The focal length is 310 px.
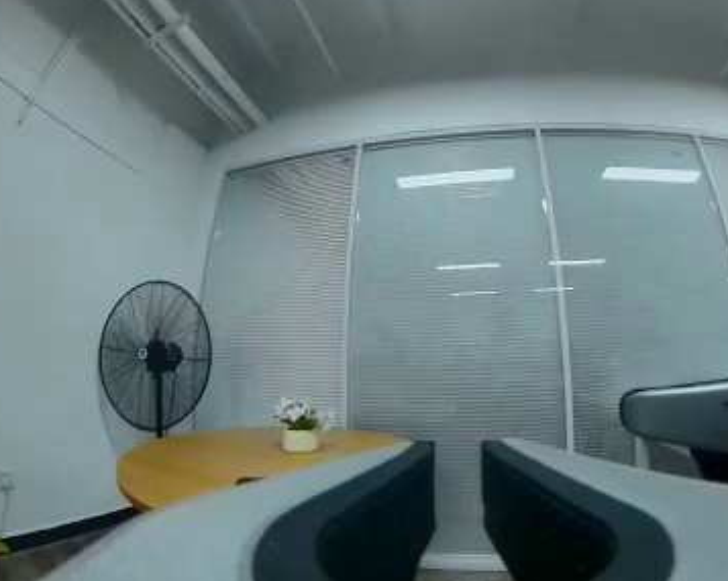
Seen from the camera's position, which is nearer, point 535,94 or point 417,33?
point 535,94

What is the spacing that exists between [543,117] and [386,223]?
1.205 meters

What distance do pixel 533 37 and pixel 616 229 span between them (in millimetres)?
1717

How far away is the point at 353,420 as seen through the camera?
1.552m

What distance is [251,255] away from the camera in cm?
203.7

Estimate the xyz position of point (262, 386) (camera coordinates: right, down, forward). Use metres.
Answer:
(-0.604, 0.545, 1.795)

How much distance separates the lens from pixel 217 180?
2.338m

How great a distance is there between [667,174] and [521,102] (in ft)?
3.446

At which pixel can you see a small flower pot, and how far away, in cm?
(300,427), 108.3 cm

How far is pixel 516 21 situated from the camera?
70.48 inches

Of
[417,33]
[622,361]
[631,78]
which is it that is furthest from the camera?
[417,33]

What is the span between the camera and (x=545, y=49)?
5.414 feet

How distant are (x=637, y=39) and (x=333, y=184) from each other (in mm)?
2704

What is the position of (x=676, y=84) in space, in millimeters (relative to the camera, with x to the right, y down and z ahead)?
(2141, -1597, 1228)

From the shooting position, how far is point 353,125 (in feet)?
6.576

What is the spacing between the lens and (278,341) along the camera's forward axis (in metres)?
1.818

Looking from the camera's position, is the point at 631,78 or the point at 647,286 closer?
the point at 647,286

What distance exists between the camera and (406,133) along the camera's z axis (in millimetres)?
1827
